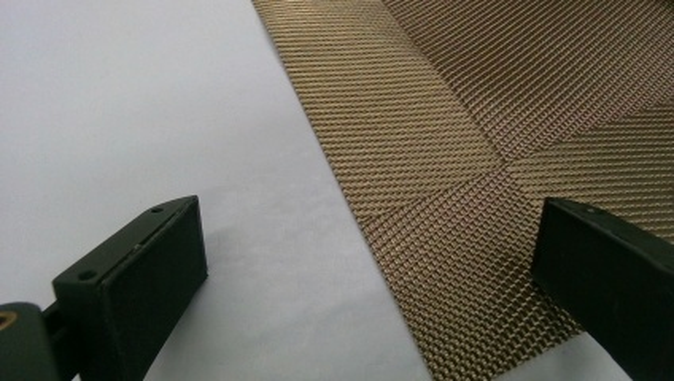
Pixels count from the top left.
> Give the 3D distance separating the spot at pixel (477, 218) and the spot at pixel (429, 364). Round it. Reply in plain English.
~0.04 metres
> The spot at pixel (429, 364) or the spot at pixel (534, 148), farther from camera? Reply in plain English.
The spot at pixel (534, 148), it's more distant.
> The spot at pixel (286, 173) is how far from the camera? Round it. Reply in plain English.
Roughly 0.11 metres from the viewpoint.
